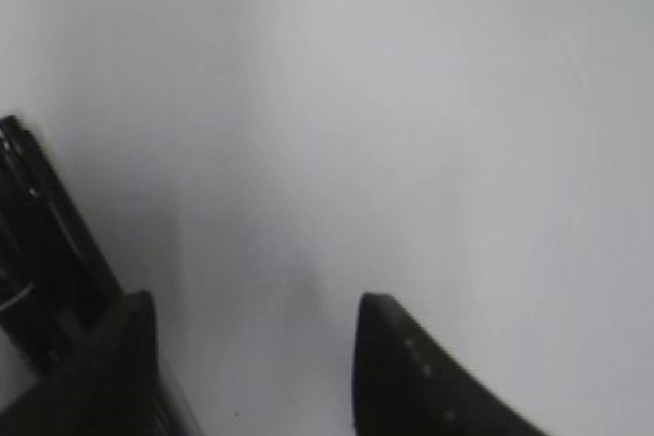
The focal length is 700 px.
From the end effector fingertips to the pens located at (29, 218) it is 61 mm.
